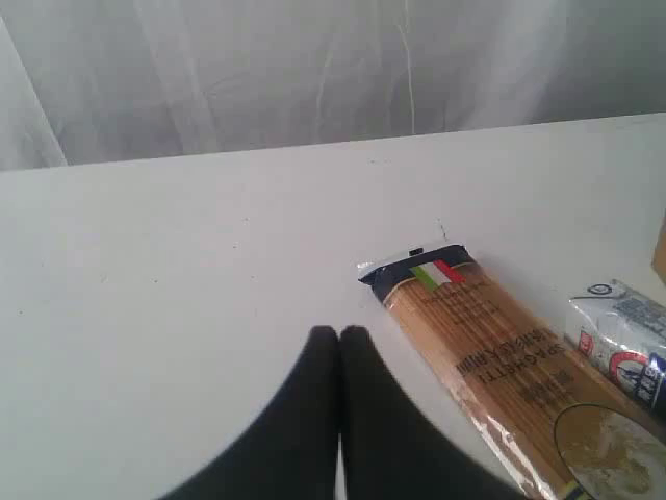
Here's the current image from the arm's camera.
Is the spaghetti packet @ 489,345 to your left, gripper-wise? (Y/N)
N.
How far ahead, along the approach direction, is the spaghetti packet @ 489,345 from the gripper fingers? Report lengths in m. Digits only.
0.181
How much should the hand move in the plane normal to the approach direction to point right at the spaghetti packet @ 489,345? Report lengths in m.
right 0.100, down 0.115
